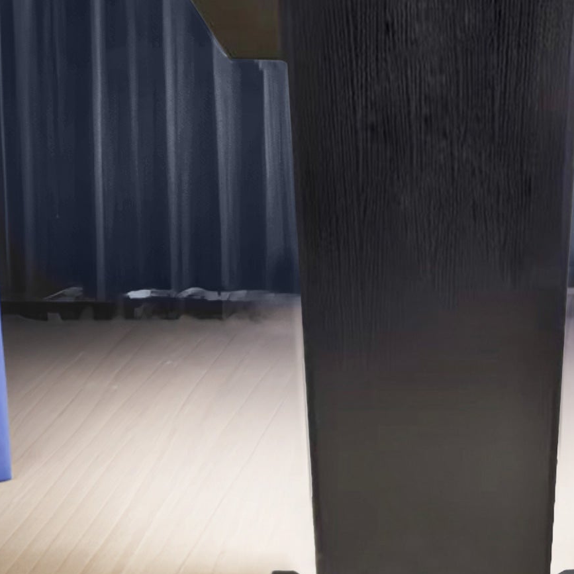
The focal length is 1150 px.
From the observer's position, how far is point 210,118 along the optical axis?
11.9 ft

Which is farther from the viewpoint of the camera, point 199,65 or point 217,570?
point 199,65

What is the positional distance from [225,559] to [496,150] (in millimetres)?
955

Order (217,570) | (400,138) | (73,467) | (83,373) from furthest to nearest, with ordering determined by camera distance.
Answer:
1. (83,373)
2. (73,467)
3. (217,570)
4. (400,138)

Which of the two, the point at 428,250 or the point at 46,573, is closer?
the point at 428,250

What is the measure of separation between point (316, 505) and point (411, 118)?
0.45 metres

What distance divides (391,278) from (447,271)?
0.06m

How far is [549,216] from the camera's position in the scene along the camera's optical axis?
3.93 ft

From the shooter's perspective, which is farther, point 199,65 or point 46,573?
point 199,65

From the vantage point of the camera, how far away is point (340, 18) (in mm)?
1148

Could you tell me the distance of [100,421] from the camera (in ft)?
8.68

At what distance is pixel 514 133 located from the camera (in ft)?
3.86

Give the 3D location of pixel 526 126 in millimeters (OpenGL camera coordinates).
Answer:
(248, 168, -1173)

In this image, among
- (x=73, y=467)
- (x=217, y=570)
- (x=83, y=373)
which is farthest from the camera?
(x=83, y=373)

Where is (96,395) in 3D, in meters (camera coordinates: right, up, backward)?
(-0.45, -0.26, -2.85)

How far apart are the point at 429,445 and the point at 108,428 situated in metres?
1.42

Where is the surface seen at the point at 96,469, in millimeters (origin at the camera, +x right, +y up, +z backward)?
(-364, -352, -2328)

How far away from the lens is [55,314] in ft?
12.0

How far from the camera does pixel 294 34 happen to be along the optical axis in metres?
1.16

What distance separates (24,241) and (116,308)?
0.36m

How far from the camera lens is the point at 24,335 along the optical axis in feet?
11.4

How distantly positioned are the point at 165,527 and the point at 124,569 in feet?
0.55

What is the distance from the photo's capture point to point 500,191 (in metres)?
1.20
